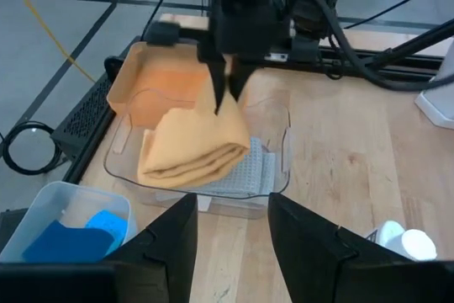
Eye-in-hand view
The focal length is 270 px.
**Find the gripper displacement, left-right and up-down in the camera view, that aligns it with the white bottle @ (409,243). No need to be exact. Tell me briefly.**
Shift 6 in right and 4 in down.

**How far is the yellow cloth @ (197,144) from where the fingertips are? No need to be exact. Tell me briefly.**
About 10 in straight-line.

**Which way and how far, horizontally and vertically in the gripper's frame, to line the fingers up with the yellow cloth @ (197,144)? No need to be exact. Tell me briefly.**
The gripper should go 1 in left and 2 in down.

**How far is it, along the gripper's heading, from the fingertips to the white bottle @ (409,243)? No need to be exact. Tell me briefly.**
4 in more.

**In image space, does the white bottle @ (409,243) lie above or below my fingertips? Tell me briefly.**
The white bottle @ (409,243) appears below the fingertips in the frame.

